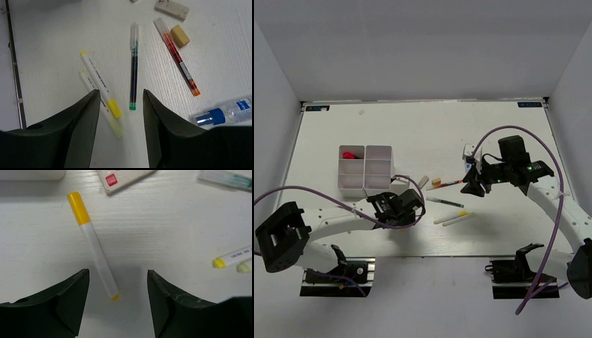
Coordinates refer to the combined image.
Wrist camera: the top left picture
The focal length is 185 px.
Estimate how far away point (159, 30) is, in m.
0.303
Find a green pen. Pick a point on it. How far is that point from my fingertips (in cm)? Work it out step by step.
Where the fingertips would meet: at (121, 94), depth ≈ 14.9 cm
Green pen: at (133, 66), depth ≈ 29.7 cm
Forward = object depth - fingertip depth = 29.7 - 14.9 = 14.8 cm
Right of the fingertips ≈ 1.4 cm
Down from the fingertips ≈ -2.8 cm
Total distance = sqrt(forward^2 + right^2 + down^2) = sqrt(14.8^2 + 1.4^2 + (-2.8)^2) = 15.1 cm
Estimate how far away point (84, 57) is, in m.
0.299
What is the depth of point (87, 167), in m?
0.108
